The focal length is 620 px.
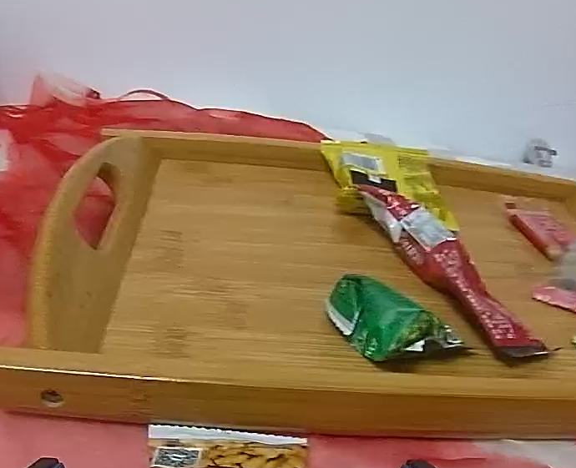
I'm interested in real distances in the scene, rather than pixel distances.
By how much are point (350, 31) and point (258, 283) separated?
1.322 feet

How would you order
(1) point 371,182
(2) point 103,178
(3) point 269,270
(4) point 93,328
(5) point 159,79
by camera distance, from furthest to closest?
(5) point 159,79 > (1) point 371,182 > (2) point 103,178 > (3) point 269,270 > (4) point 93,328

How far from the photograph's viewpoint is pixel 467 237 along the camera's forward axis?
1.198 feet

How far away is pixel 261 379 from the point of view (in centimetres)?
20.1

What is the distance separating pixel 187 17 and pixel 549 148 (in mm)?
412

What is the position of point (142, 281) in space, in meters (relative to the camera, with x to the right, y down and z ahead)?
(-0.066, 0.021, 0.279)

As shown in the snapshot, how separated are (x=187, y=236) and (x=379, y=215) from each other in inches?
4.07

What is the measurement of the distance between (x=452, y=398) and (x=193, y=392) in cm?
9.0

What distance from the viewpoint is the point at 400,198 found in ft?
1.092

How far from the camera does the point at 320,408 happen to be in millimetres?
205

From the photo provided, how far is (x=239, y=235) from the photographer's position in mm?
330

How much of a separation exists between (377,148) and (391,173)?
0.119ft

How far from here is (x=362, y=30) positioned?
611 millimetres

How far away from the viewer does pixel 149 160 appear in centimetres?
39.7

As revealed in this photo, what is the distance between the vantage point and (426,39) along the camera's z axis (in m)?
0.617

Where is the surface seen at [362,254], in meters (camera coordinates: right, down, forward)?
(0.039, 0.010, 0.327)

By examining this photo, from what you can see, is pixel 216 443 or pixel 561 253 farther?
pixel 561 253

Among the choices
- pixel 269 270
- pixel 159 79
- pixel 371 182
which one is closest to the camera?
pixel 269 270

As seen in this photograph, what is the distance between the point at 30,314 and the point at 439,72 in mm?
530

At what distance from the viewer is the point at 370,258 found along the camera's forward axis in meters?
0.325

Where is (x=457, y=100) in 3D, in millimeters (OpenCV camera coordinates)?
(183, -146, 647)

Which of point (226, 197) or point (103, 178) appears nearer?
point (103, 178)

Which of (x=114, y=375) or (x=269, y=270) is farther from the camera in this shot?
(x=269, y=270)
